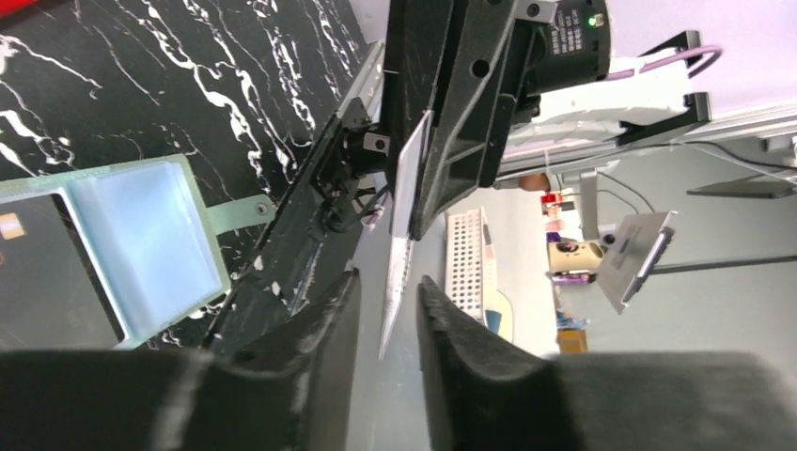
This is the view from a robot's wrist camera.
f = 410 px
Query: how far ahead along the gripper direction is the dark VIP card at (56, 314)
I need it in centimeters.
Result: 1.0 cm.
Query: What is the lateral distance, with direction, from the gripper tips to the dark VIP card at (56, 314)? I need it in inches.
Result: 6.3 in left.
